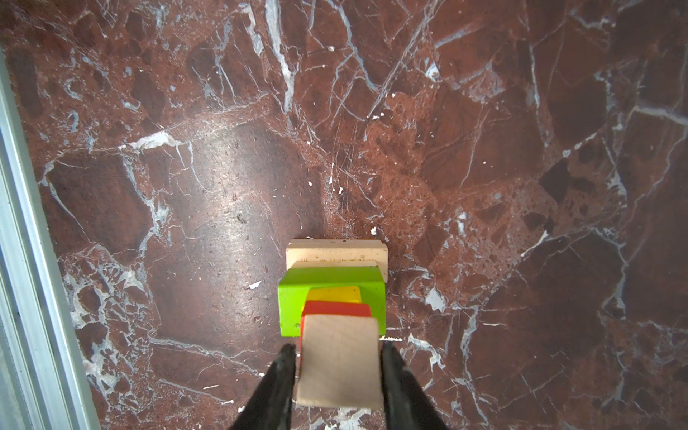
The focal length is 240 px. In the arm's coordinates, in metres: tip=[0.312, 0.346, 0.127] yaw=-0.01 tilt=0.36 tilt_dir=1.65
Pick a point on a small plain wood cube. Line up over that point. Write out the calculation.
Small plain wood cube: pixel (340, 341)
Spot straight below the gripper: (332, 355)
Error right in the picture ≈ 0.003 m
Error up in the picture ≈ 0.008 m
Picture right, in the arm's axes = (cos(yaw), sin(yaw)) = (cos(-0.01), sin(-0.01)) = (1.000, -0.010)
Picture up, in the arm's axes = (-sin(yaw), cos(yaw)) = (0.010, 1.000)
Move = error right * picture right + error up * picture up = 0.003 * (1.000, -0.010) + 0.008 * (0.010, 1.000) = (0.003, 0.008) m
Target = tip + move = (0.312, 0.346) + (0.003, 0.008) = (0.315, 0.354) m
Distance to move = sqrt(0.003^2 + 0.008^2) = 0.009 m
Lined up before the move (within 0.02 m)? 0.009 < 0.02, so yes
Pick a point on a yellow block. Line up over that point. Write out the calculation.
Yellow block: pixel (345, 294)
Spot straight below the gripper: (332, 355)
Error right in the picture ≈ 0.005 m
Error up in the picture ≈ 0.009 m
Picture right, in the arm's axes = (cos(yaw), sin(yaw)) = (cos(-0.01), sin(-0.01)) = (1.000, -0.010)
Picture up, in the arm's axes = (-sin(yaw), cos(yaw)) = (0.010, 1.000)
Move = error right * picture right + error up * picture up = 0.005 * (1.000, -0.010) + 0.009 * (0.010, 1.000) = (0.005, 0.009) m
Target = tip + move = (0.312, 0.346) + (0.005, 0.009) = (0.317, 0.355) m
Distance to move = sqrt(0.005^2 + 0.009^2) = 0.010 m
Lined up before the move (within 0.02 m)? 0.010 < 0.02, so yes
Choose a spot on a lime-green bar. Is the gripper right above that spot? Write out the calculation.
Lime-green bar: pixel (302, 278)
Spot straight below the gripper: (332, 355)
Error right in the picture ≈ -0.020 m
Error up in the picture ≈ 0.011 m
Picture right, in the arm's axes = (cos(yaw), sin(yaw)) = (cos(-0.01), sin(-0.01)) = (1.000, -0.010)
Picture up, in the arm's axes = (-sin(yaw), cos(yaw)) = (0.010, 1.000)
Move = error right * picture right + error up * picture up = -0.020 * (1.000, -0.010) + 0.011 * (0.010, 1.000) = (-0.020, 0.011) m
Target = tip + move = (0.312, 0.346) + (-0.020, 0.011) = (0.292, 0.357) m
Distance to move = sqrt((-0.020)^2 + 0.011^2) = 0.023 m
Lined up (within 0.02 m)? 0.023 >= 0.02, so no
